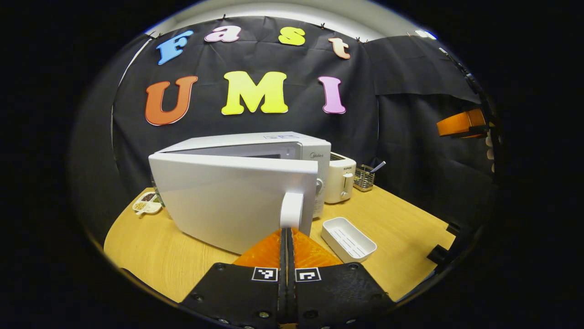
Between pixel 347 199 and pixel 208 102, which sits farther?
pixel 208 102

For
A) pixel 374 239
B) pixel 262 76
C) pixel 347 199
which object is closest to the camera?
pixel 374 239

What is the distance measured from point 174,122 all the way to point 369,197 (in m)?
0.972

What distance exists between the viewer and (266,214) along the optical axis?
17.7 centimetres

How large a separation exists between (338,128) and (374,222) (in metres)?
0.676

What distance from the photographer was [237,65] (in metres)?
0.563

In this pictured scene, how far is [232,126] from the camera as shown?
0.658 meters

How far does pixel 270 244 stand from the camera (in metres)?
0.106

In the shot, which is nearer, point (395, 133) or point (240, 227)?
point (240, 227)

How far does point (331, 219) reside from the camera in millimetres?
343

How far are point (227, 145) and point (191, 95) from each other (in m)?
0.570

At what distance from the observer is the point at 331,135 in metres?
0.850

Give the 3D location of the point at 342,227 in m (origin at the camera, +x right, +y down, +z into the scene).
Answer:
(0.135, 0.178, 0.333)

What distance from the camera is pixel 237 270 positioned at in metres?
0.063

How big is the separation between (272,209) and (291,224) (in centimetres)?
4.7

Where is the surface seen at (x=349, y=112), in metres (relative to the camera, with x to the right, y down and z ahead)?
(0.387, -0.410, 0.845)

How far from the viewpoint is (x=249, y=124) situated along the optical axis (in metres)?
0.686
